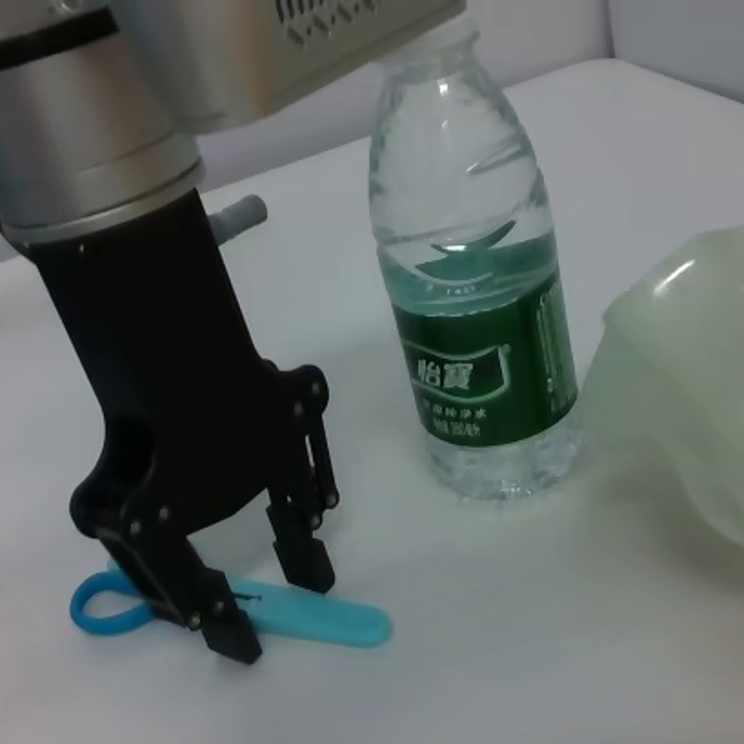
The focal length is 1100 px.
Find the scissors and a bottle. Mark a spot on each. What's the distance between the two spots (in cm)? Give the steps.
Scissors: pixel (281, 610), depth ≈ 36.8 cm
Bottle: pixel (462, 228), depth ≈ 34.4 cm
Difference in the image plane ≈ 13.7 cm
Depth difference = 36.8 − 34.4 = 2.4 cm
Distance = √(difference in the image plane² + depth difference²) = √(13.7² + 2.4²) = 13.9 cm
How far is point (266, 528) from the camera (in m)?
0.420
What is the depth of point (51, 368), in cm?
57.1
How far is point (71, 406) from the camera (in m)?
0.532
